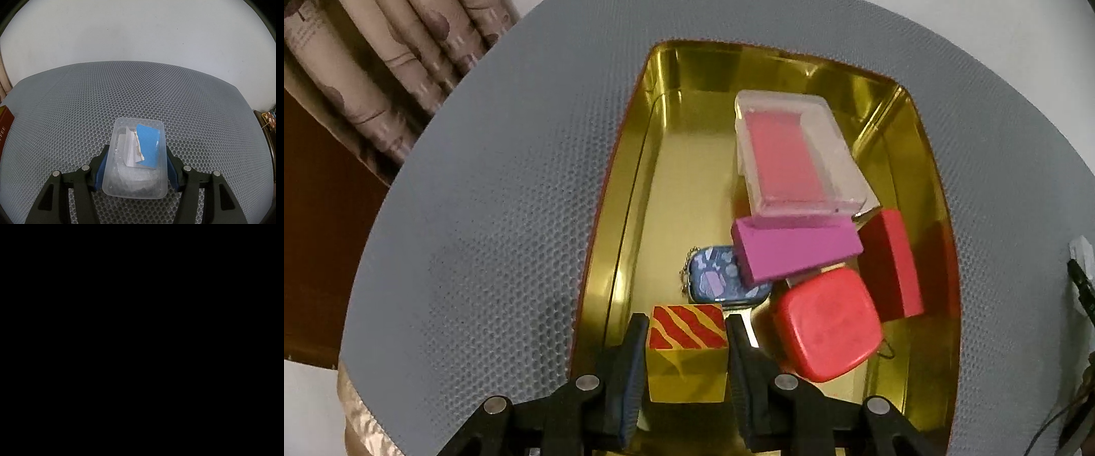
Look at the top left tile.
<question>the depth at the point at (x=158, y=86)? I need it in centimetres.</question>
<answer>Depth: 25.4 centimetres.</answer>
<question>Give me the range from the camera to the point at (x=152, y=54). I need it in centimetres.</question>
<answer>Close to 32.7 centimetres.</answer>
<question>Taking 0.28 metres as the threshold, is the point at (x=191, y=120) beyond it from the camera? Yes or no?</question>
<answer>no</answer>
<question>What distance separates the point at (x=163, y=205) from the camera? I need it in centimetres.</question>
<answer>Depth: 9.9 centimetres.</answer>
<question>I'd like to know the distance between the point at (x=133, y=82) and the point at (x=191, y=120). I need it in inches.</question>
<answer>~6.5 inches</answer>
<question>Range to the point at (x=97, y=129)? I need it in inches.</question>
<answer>6.7 inches.</answer>
